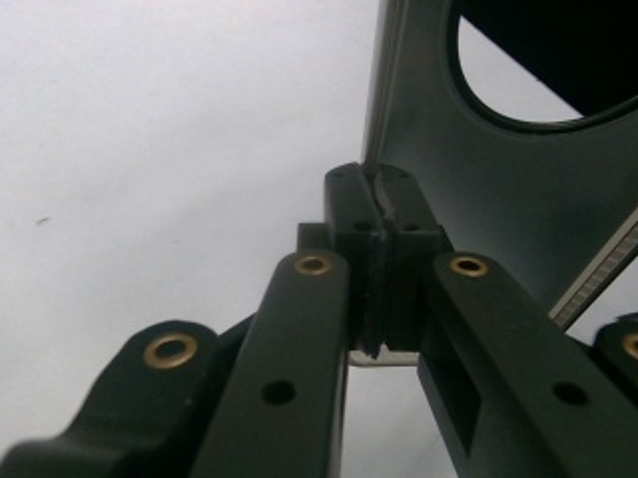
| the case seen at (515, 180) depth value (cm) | 12.7 |
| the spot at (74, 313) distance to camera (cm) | 20.5 |
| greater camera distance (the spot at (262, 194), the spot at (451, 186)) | spot at (262, 194) |
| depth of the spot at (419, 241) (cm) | 8.5 |
